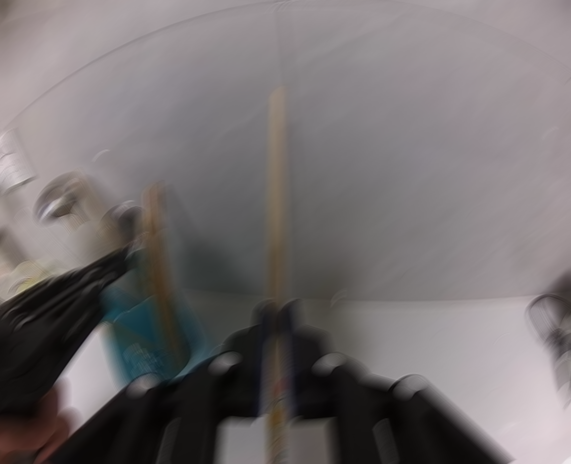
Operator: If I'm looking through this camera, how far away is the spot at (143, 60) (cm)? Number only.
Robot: 15.3
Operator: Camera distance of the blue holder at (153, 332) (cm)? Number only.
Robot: 22.9
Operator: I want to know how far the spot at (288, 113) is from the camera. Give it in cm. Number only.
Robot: 18.1
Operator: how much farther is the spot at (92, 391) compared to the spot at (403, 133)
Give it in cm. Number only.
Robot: 7.3
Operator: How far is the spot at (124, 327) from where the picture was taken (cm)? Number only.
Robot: 21.1
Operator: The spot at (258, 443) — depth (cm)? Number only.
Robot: 21.7
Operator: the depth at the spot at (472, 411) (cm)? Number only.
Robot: 20.2
